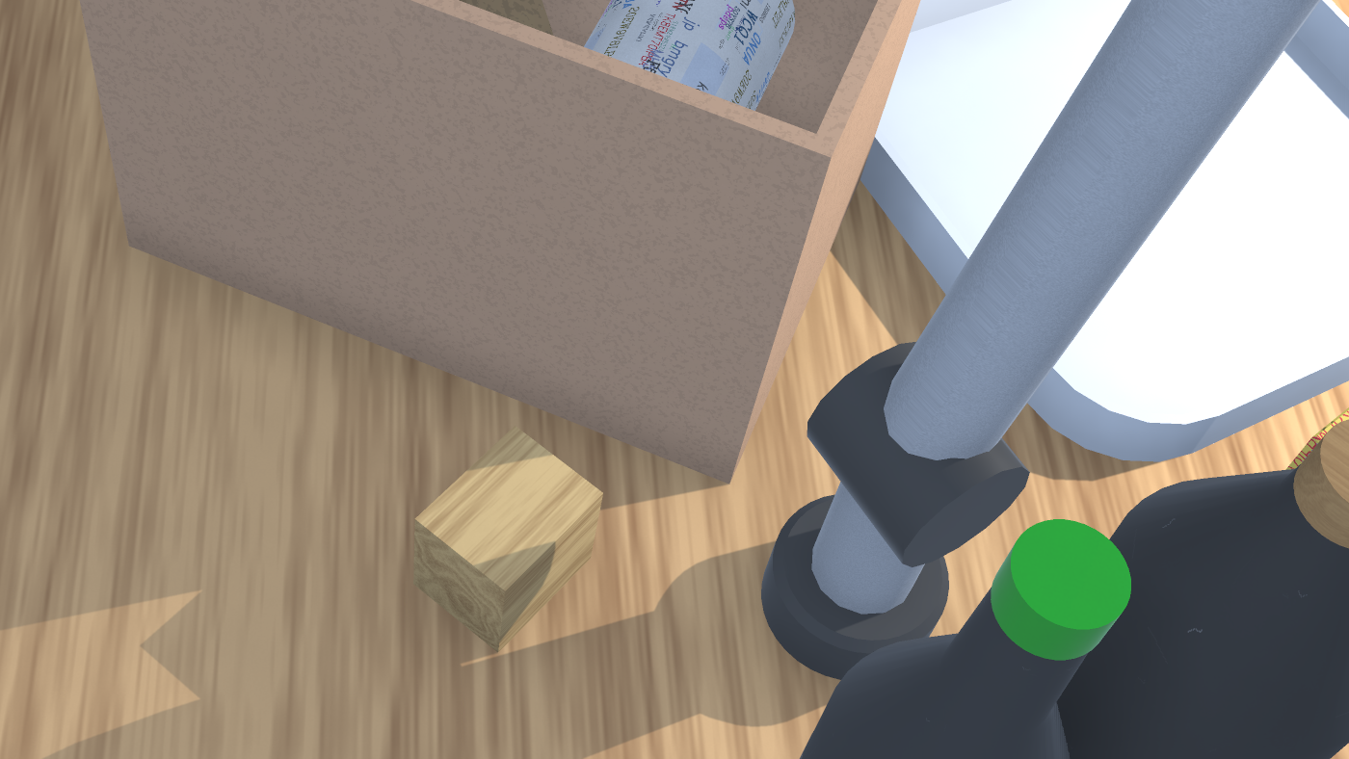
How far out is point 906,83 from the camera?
36.54 inches

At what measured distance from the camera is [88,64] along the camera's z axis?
86.3 cm

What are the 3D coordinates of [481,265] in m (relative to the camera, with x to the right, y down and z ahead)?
(-0.080, -0.047, 0.716)

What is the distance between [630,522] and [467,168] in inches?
7.05

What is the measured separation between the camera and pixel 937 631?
2.451 ft

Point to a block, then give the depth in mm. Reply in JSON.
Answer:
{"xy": [505, 537], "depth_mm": 682}

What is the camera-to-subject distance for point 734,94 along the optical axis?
0.72 metres

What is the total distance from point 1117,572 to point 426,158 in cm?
35.3

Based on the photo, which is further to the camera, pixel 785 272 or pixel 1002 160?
pixel 1002 160

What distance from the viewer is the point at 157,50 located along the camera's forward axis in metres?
0.69

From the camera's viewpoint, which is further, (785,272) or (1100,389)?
(1100,389)

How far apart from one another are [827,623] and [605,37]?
0.26m

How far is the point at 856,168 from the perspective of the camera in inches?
31.41

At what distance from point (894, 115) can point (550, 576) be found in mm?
343

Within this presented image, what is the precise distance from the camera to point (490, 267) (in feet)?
2.35

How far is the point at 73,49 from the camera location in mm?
867

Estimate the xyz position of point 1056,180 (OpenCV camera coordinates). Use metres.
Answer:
(0.117, -0.061, 0.529)
